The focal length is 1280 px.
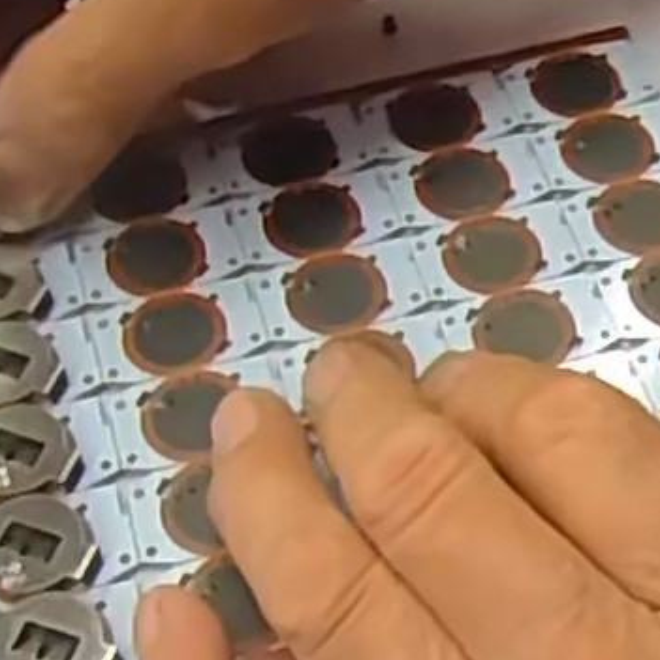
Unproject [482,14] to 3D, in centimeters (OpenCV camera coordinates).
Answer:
(3.3, -6.7, 27.8)

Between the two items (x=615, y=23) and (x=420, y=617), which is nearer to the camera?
(x=420, y=617)

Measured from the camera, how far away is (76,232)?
0.250 m

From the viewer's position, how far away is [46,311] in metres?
0.238

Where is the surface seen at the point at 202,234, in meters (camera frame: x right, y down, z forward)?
(-0.024, -0.018, 0.249)

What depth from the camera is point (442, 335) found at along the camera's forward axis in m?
0.231

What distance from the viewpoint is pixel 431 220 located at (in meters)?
0.246

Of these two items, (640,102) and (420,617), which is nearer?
(420,617)

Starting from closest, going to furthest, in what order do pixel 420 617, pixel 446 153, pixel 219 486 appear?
pixel 420 617, pixel 219 486, pixel 446 153

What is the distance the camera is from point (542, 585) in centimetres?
15.8

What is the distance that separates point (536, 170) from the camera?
251mm

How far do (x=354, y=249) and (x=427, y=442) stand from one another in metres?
0.080

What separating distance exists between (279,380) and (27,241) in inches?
2.24

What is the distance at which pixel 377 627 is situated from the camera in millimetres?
165

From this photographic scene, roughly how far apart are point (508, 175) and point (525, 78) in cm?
2.6

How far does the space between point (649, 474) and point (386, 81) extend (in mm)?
127

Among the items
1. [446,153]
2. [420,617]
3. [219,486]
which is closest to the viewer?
[420,617]

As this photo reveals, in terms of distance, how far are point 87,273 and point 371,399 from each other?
76 mm

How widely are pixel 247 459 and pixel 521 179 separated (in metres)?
0.087

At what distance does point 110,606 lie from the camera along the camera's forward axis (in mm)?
205

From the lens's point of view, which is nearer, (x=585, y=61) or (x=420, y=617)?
(x=420, y=617)

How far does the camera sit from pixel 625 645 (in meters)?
0.152

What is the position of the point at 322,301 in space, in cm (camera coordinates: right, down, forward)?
(-0.1, -0.5, 23.7)
